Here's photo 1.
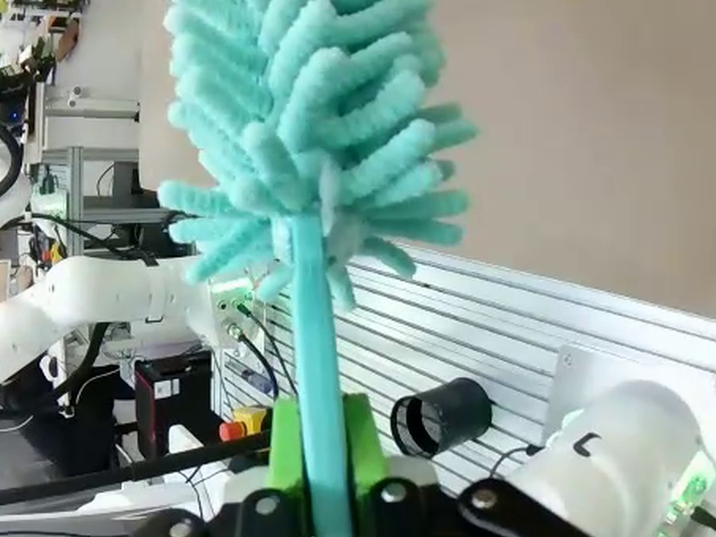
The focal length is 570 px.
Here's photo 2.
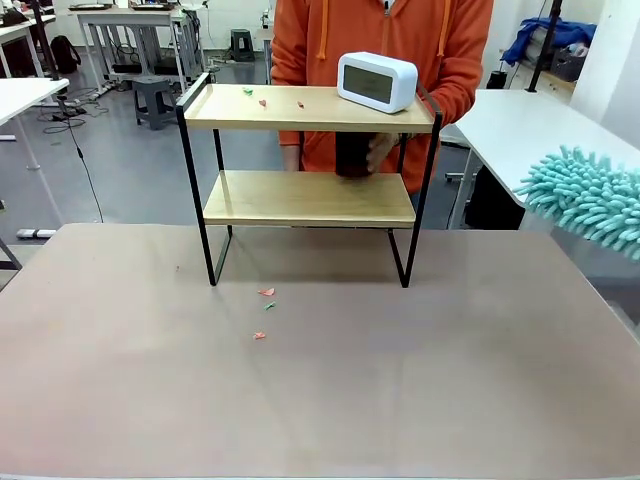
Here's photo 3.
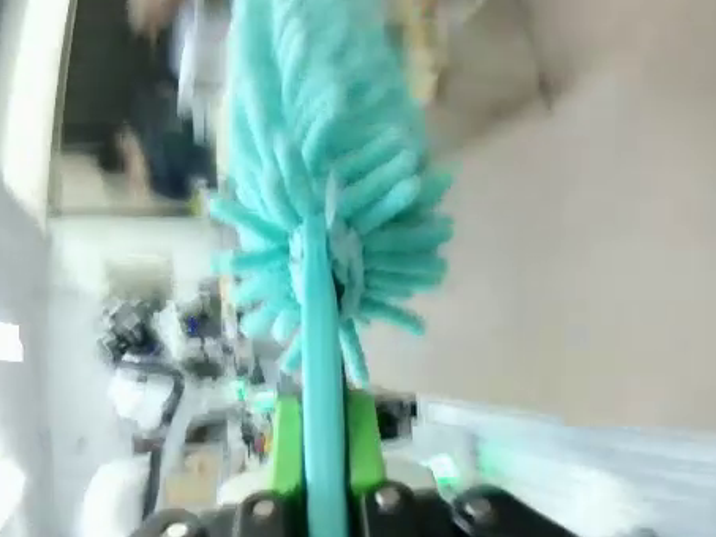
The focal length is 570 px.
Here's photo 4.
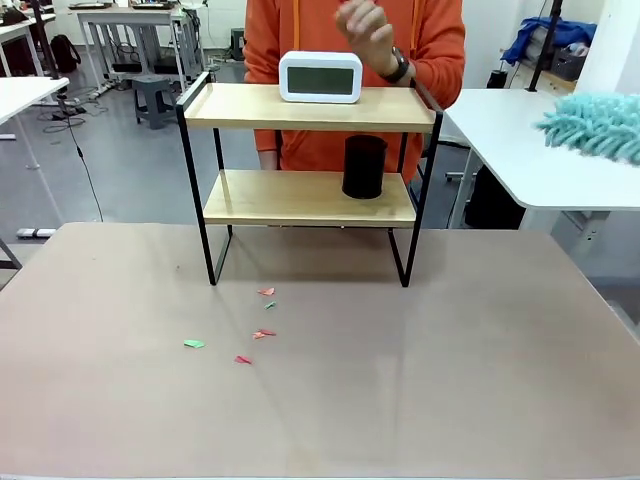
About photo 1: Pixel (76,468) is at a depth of 2.5 m.
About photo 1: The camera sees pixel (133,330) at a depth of 2.4 m.
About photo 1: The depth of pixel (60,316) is 0.8 m.
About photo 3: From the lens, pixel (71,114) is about 5.8 m away.
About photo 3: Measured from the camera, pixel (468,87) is 0.8 m away.
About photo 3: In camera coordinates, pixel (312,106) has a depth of 0.2 m.
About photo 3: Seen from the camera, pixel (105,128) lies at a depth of 5.9 m.
